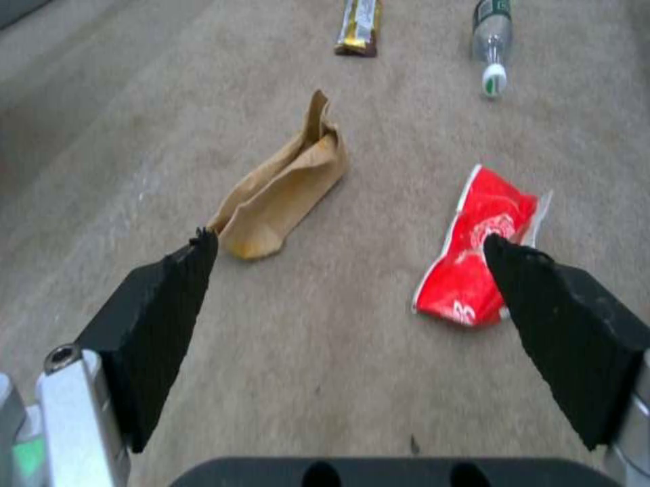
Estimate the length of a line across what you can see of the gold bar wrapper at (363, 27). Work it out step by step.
Physical span: about 6.6 cm
Edges: (342, 25), (379, 29)
Span in pixels = sqrt((379 - 342)^2 + (29 - 25)^2) = 37 px
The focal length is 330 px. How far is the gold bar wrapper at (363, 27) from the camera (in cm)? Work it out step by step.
Depth = focal length * physical span / span in pixels = 330 * 6.6 / 37 = 58.9 cm
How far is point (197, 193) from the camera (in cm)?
42.0
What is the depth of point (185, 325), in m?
0.099
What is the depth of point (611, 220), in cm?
38.1
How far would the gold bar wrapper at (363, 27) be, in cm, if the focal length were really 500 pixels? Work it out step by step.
Depth = focal length * physical span / span in pixels = 500 * 6.6 / 37 = 89.2 cm
